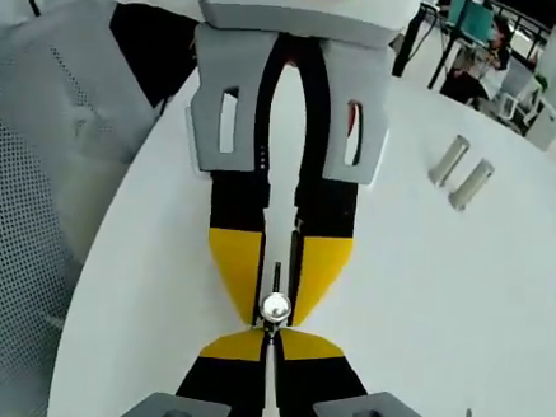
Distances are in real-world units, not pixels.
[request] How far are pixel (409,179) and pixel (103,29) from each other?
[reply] 35.9 centimeters
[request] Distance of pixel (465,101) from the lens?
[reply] 171.1 centimeters
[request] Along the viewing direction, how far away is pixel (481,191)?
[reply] 29.4 centimeters
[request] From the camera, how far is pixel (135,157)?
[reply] 24.5 centimeters
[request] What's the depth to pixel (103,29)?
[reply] 18.3 centimeters
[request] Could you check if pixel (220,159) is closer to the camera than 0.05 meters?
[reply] no
